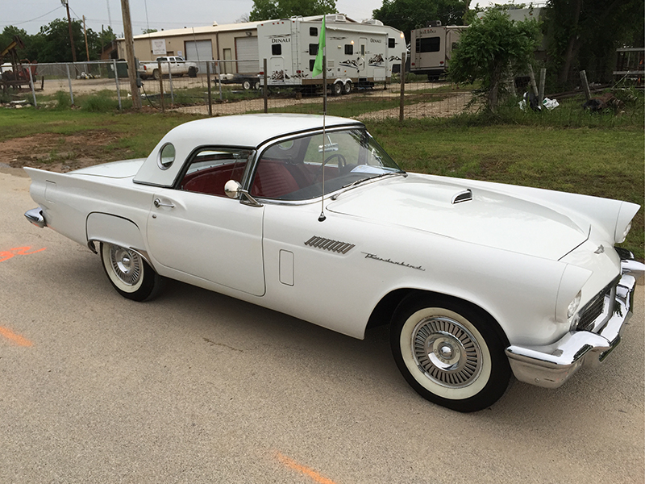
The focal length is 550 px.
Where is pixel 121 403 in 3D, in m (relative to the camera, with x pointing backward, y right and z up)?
(-3.12, -1.15, -0.92)

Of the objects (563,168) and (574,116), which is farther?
(574,116)

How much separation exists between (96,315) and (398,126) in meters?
10.3

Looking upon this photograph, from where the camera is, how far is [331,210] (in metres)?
3.37

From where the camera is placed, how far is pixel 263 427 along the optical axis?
290 centimetres

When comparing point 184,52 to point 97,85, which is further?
point 184,52

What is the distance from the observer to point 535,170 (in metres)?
8.09

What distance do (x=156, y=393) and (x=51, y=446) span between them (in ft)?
2.03

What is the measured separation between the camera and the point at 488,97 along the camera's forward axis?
12906 mm

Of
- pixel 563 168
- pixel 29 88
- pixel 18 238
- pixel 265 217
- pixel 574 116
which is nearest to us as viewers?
pixel 265 217

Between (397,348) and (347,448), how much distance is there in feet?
2.14

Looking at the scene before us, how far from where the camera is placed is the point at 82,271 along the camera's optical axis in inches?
206

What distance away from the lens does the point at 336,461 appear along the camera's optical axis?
2641 mm

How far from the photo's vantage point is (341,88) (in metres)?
24.4

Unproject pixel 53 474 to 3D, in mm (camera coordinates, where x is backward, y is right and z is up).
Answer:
(-2570, -1268, -1097)

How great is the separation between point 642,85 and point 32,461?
16438 millimetres

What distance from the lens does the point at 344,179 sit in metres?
3.81

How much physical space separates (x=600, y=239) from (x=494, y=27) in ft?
33.0

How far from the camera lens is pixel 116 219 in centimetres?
429

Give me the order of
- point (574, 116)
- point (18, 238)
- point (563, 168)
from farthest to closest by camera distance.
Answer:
point (574, 116), point (563, 168), point (18, 238)

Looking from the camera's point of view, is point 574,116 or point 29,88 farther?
point 29,88

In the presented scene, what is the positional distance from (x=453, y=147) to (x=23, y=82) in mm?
22823

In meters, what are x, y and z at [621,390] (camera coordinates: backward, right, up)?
(-3.20, 1.75, -0.87)
